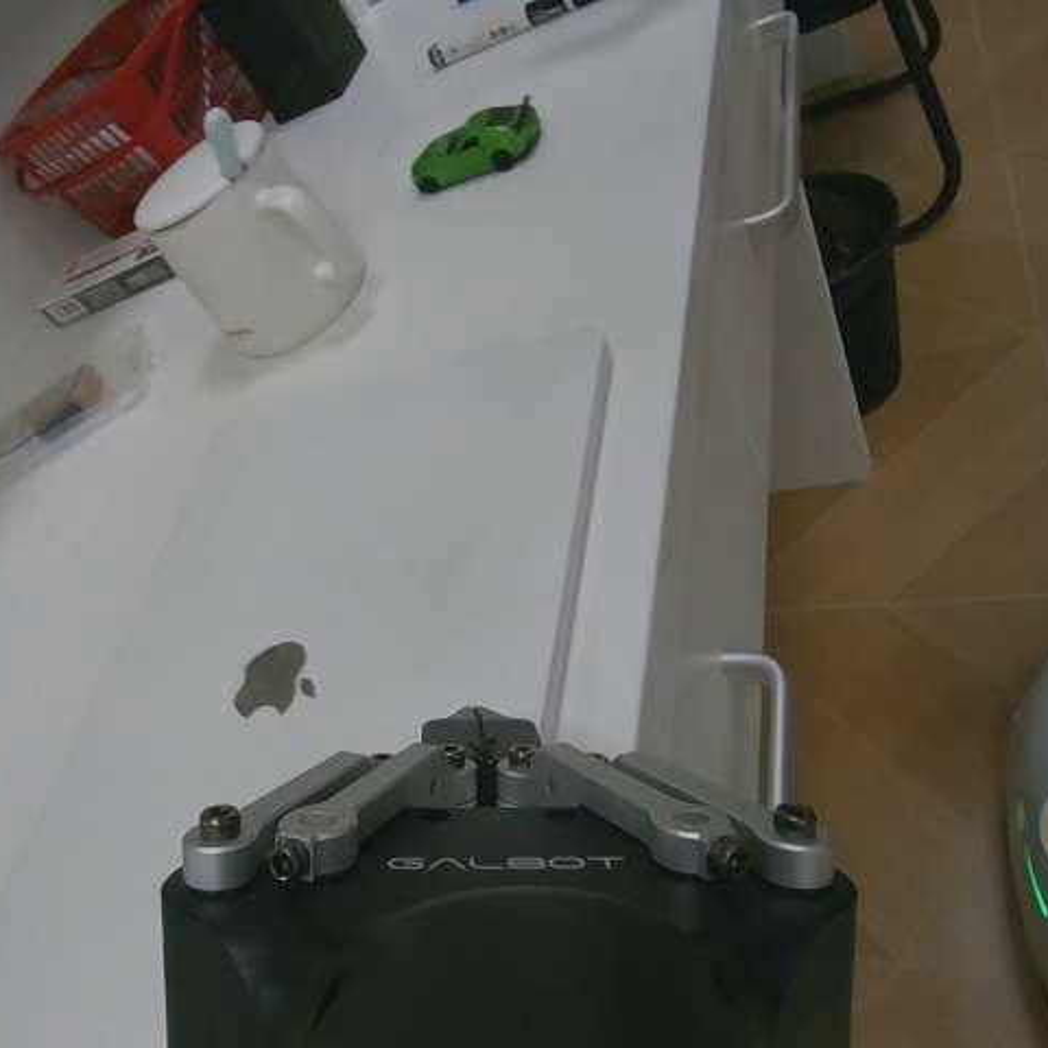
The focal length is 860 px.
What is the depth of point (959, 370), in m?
1.197
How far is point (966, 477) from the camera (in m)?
1.097
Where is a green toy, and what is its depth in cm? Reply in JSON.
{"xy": [496, 140], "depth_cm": 47.0}
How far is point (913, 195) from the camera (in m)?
1.425
